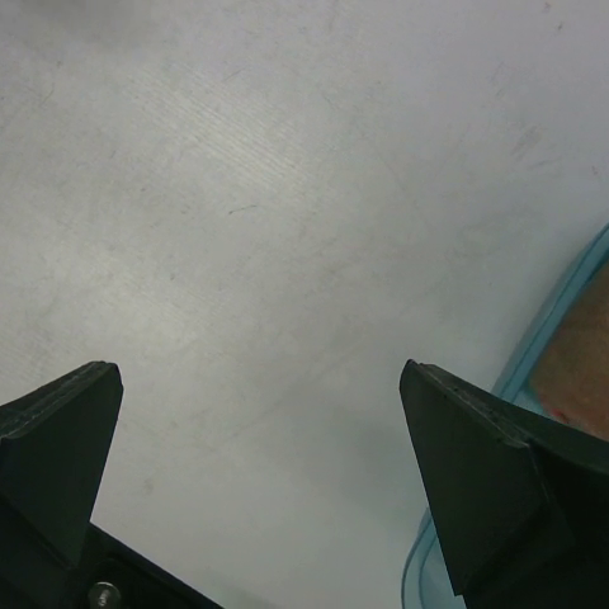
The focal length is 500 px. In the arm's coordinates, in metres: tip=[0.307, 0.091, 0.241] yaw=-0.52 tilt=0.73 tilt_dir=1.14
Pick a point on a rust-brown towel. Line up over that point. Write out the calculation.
Rust-brown towel: at (603, 367)
Going straight down, the gripper lands at: (282, 284)
Error right in the image ≈ 0.205 m
Error up in the image ≈ -0.044 m
Image right, in the arm's axes = (cos(yaw), sin(yaw)) = (cos(-0.52), sin(-0.52)) = (0.868, -0.497)
Image up, in the arm's axes = (-sin(yaw), cos(yaw)) = (0.497, 0.868)
Move = error right · image right + error up · image up = 0.205 · (0.868, -0.497) + (-0.044) · (0.497, 0.868) = (0.156, -0.140) m
Target = tip + move = (0.307, 0.091) + (0.156, -0.140) = (0.463, -0.049) m
Length of the move = √(0.156² + (-0.140)²) = 0.210 m
Already lined up (within 0.02 m)? 0.210 ≥ 0.02, so no
